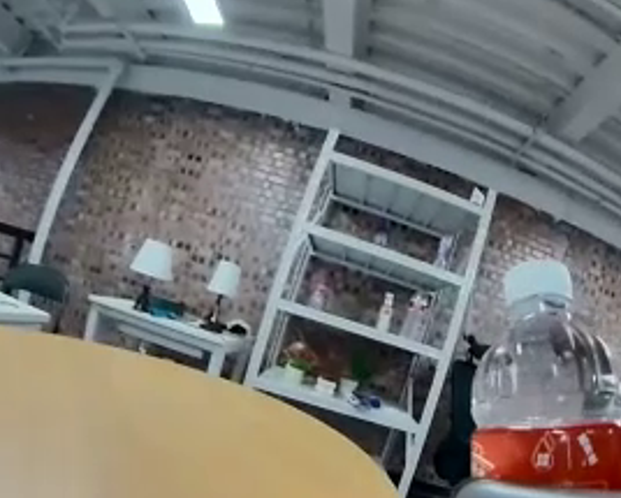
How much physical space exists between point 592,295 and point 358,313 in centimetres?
186.5

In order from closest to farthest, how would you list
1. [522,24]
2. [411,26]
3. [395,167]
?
[522,24]
[411,26]
[395,167]

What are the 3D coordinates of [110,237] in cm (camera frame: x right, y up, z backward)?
(-154.8, 13.9, -268.8)

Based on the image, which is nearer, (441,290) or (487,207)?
(487,207)

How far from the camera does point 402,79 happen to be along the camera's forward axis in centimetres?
213.3

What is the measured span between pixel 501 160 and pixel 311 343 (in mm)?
2005

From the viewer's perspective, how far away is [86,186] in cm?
282.0

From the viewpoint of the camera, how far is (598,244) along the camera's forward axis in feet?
7.399

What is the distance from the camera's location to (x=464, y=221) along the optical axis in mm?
1969

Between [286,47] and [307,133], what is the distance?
0.646 meters

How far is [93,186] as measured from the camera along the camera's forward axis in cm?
281.1

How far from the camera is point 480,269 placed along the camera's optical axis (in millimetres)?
2304

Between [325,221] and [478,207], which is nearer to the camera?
[478,207]

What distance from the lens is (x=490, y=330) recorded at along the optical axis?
2185 mm

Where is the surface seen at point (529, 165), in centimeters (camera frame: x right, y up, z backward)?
(160.4, 71.1, -235.9)

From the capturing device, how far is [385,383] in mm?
2192

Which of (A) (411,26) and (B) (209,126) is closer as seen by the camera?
(A) (411,26)

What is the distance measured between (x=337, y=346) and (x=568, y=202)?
215.9cm

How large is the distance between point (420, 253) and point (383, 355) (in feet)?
2.524

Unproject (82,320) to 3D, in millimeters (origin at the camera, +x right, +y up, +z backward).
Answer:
(-1788, -468, -2559)

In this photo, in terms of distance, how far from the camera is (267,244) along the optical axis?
2.532 meters

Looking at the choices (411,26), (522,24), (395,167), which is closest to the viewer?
(522,24)

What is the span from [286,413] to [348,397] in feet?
3.389
